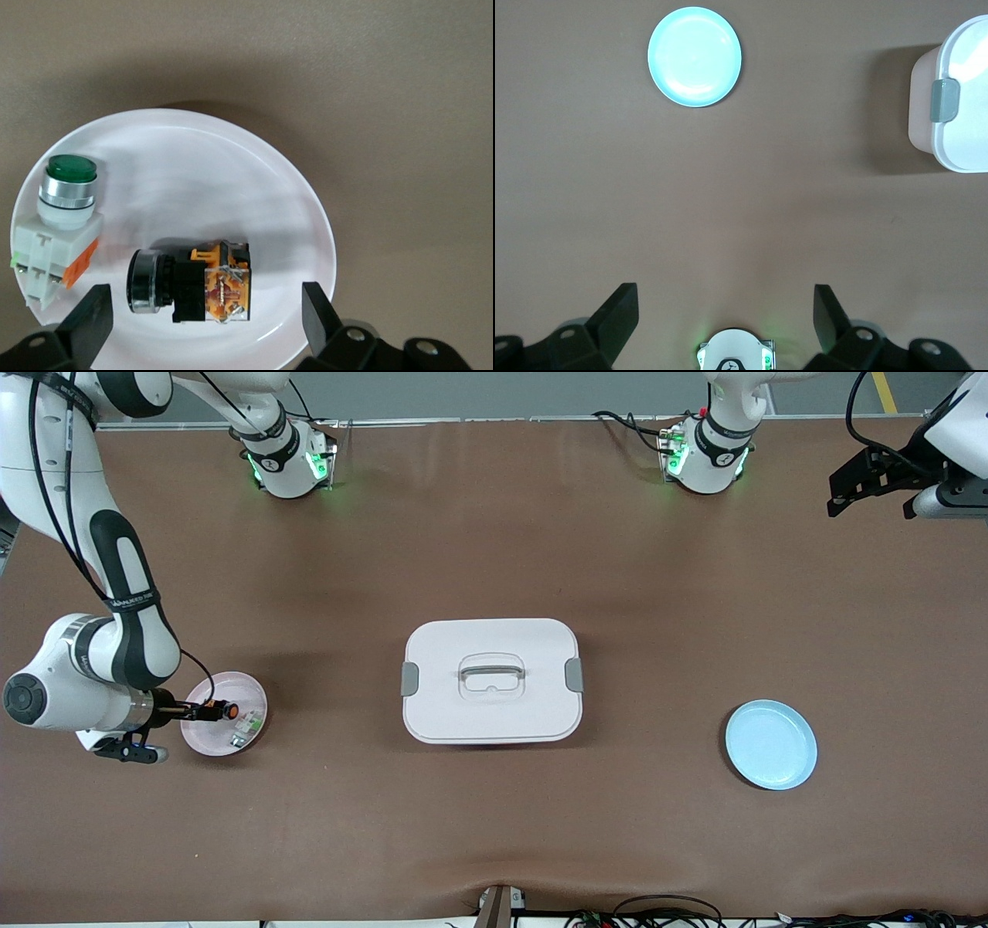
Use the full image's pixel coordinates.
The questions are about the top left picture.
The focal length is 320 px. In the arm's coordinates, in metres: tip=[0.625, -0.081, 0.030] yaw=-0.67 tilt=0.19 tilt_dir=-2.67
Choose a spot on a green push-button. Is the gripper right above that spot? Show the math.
Green push-button: at (58, 229)
Going straight down, the gripper lands at: (209, 276)
Offset right in the picture ≈ -0.077 m
Offset up in the picture ≈ 0.028 m
Picture right, in the arm's axes = (cos(yaw), sin(yaw)) = (cos(-0.67), sin(-0.67)) = (0.784, -0.621)
Picture up, in the arm's axes = (-sin(yaw), cos(yaw)) = (0.621, 0.784)
Move = offset right × picture right + offset up × picture up = -0.077 × (0.784, -0.621) + 0.028 × (0.621, 0.784) = (-0.043, 0.070) m
Target = tip + move = (0.625, -0.081) + (-0.043, 0.070) = (0.582, -0.011) m
Length of the move = √((-0.043)² + 0.070²) = 0.082 m
Lined up (within 0.02 m)? 0.082 ≥ 0.02, so no
